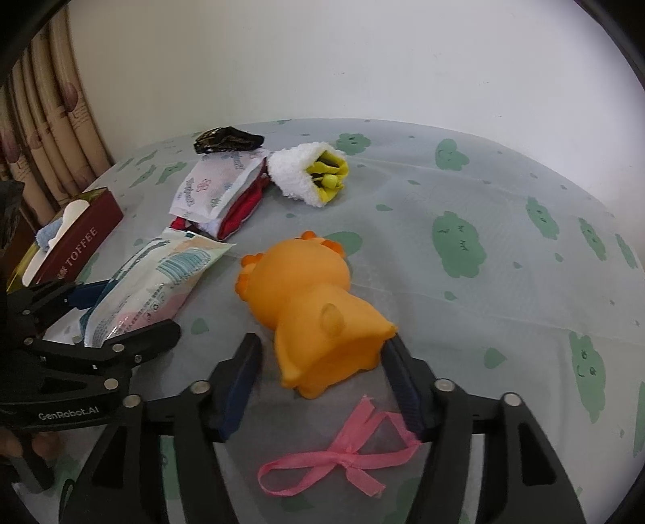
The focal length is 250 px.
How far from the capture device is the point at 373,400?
0.099 meters

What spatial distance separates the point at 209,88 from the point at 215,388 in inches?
18.91

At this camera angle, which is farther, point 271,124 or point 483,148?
point 271,124

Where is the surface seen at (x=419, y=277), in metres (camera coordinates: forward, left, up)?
(0.140, -0.059, -0.002)

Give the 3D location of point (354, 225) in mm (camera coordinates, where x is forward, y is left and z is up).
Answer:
(174, -25, 35)

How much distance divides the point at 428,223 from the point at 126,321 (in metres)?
0.208

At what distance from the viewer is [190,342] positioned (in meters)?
0.127

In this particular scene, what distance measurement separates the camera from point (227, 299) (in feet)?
0.475

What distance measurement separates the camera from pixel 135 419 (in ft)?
0.168

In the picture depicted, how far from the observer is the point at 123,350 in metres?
0.091

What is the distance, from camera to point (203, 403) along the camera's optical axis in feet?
0.220

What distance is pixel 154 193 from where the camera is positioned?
10.52 inches

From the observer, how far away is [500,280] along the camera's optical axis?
130 millimetres

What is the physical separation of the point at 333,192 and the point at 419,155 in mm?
128

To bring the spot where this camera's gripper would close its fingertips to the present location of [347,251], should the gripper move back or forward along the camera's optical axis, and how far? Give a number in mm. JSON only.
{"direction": "forward", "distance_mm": 29}

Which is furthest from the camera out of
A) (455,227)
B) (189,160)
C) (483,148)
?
(189,160)

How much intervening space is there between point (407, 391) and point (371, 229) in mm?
119

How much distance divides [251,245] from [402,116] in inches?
10.66

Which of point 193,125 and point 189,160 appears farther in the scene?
point 193,125

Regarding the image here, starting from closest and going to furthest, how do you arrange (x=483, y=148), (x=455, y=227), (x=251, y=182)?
(x=455, y=227) → (x=251, y=182) → (x=483, y=148)

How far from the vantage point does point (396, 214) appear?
178 millimetres

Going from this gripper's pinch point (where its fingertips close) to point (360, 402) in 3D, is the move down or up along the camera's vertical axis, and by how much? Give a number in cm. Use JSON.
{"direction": "down", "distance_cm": 2.1}

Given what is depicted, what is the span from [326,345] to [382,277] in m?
0.071

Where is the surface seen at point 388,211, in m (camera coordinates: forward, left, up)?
(0.181, -0.052, 0.047)

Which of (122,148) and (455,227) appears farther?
(122,148)

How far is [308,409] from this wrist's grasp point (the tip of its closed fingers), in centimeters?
3.9

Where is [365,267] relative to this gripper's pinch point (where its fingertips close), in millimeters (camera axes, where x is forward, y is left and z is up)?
(19, -26, 40)
